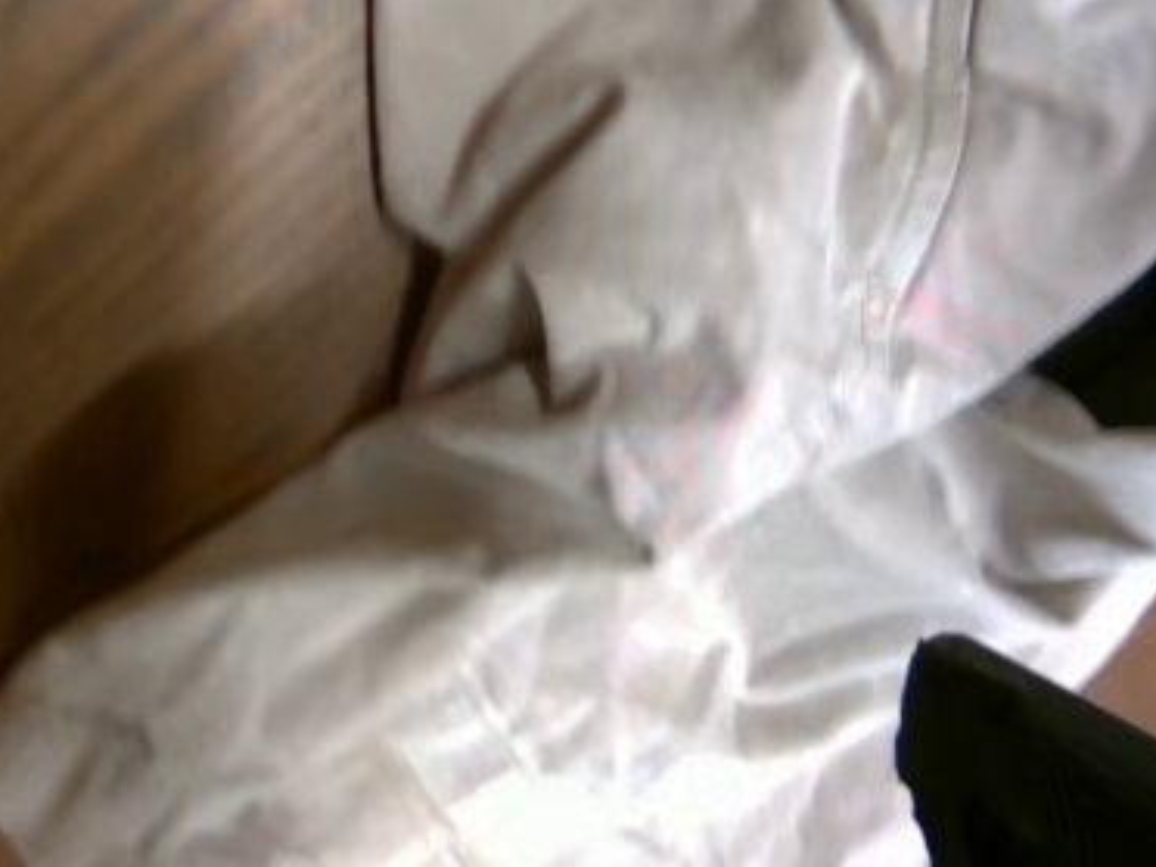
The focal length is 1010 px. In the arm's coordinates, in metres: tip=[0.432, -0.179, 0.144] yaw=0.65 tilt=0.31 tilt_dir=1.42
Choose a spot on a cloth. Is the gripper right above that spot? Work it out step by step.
Cloth: pixel (856, 38)
Spot straight below the gripper: (283, 305)
Gap right in the image: about 0.144 m
Gap up in the image: about 0.062 m
Image right, in the arm's axes = (cos(yaw), sin(yaw)) = (cos(0.65), sin(0.65)) = (0.796, 0.605)
Image up, in the arm's axes = (-sin(yaw), cos(yaw)) = (-0.605, 0.796)
Move = gap right * image right + gap up * image up = 0.144 * (0.796, 0.605) + 0.062 * (-0.605, 0.796) = (0.077, 0.136) m
New position = tip + move = (0.432, -0.179) + (0.077, 0.136) = (0.509, -0.043) m
Length of the move = sqrt(0.077^2 + 0.136^2) = 0.156 m
Lined up (within 0.02 m)? 0.156 >= 0.02, so no
